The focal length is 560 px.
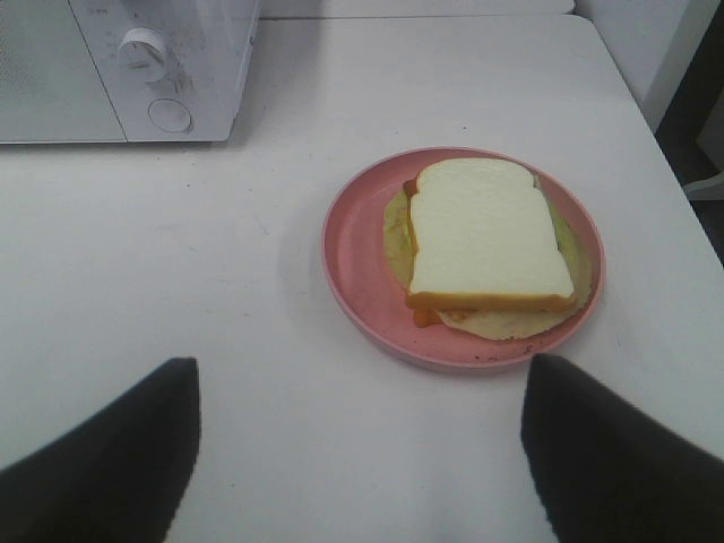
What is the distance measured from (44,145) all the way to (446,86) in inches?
15.82

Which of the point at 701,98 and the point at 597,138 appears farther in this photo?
the point at 701,98

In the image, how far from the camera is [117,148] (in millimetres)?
539

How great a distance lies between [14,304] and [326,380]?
24.5cm

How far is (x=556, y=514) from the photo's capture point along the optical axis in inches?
4.19

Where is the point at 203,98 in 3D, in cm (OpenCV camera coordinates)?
(-13.5, -12.8, 48.2)

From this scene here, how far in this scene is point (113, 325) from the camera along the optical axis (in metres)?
0.415

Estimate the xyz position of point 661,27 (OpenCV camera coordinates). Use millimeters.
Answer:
(283, -210, 540)

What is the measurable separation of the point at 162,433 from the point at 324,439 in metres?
0.275

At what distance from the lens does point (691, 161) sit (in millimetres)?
1489

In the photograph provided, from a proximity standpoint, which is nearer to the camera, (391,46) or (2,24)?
(2,24)

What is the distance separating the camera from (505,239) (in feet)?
1.301

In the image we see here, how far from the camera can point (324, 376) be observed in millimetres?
385

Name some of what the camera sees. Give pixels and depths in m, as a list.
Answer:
- pink plate (356, 290): 0.430 m
- sandwich (487, 239): 0.396 m

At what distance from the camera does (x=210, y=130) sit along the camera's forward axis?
510 millimetres

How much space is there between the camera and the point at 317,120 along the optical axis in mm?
566

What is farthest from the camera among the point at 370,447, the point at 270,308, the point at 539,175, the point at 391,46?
the point at 391,46

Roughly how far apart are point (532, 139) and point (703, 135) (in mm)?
1197
